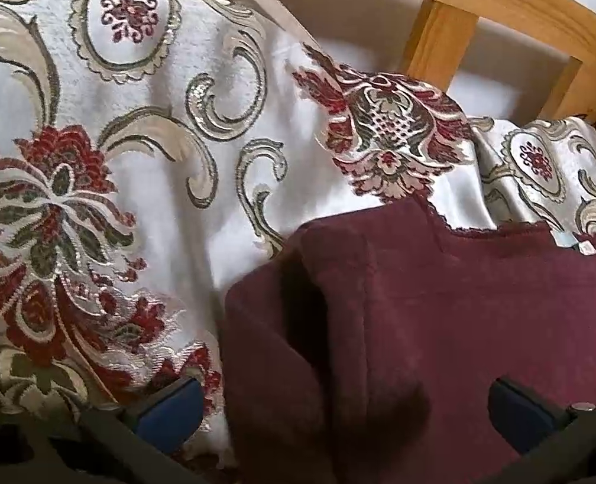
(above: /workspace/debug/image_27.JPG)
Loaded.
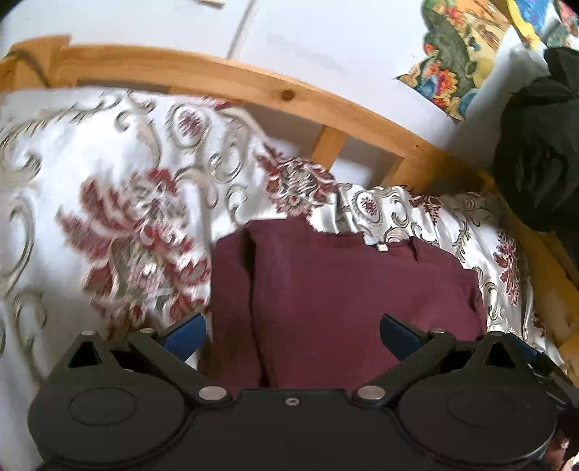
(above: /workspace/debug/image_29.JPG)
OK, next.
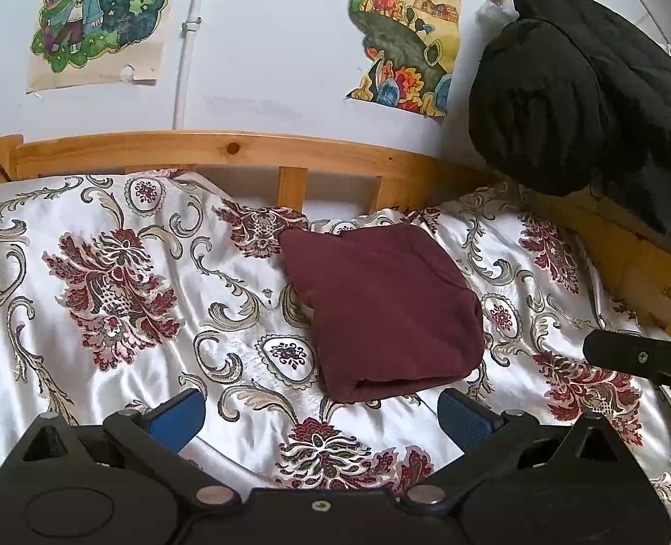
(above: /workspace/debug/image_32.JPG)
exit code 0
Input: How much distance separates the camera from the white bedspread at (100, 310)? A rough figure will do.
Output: 29 cm
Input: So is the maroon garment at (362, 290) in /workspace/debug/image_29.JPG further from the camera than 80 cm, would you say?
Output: No
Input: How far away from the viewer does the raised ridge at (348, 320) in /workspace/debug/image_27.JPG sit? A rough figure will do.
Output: 16 cm
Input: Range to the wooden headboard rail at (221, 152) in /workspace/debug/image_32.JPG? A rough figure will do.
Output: 54 cm
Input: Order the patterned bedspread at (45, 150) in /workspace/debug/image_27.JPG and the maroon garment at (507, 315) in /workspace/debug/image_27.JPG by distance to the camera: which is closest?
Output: The patterned bedspread
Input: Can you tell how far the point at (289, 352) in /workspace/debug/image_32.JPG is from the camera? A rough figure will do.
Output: 37 cm
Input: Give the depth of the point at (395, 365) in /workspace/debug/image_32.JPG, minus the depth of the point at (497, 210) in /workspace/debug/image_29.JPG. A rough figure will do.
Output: -15 cm
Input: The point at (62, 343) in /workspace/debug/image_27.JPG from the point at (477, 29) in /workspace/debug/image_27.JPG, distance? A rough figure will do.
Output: 39 cm
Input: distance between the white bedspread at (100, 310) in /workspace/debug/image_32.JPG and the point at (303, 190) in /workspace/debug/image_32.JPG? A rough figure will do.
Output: 41 cm
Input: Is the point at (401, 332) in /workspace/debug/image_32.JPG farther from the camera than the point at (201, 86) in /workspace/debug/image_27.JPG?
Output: Yes
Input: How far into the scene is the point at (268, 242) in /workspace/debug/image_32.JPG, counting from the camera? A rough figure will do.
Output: 55 cm
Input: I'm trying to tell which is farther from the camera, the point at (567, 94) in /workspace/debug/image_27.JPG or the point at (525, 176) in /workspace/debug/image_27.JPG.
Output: The point at (567, 94) in /workspace/debug/image_27.JPG
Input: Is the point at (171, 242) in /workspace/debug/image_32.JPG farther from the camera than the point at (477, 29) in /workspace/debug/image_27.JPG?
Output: Yes
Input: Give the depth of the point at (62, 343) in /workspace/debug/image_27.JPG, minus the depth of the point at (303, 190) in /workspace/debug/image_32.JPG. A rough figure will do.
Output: -49 cm
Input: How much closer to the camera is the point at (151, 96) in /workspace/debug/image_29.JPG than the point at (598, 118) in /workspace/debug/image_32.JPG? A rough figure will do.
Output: 14 cm
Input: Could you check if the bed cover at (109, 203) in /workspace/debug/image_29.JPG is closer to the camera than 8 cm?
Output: No
